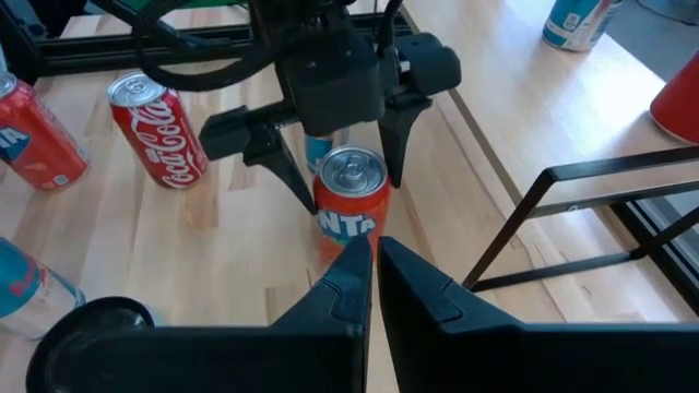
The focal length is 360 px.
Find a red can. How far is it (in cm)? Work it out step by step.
Pixel: (351, 180)
Opposite edges: (318, 207), (388, 201)
Apparent span = √((388 - 318)² + (207 - 201)²) = 70 px
Actual span ≈ 5.5 cm
Depth = focal length × actual span / apparent span = 360 × 5.5 / 70 = 28.3 cm
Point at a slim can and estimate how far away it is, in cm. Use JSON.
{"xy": [579, 20], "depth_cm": 31.9}
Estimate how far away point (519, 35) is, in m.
0.367
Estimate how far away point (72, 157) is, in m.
0.406
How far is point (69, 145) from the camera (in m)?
0.401
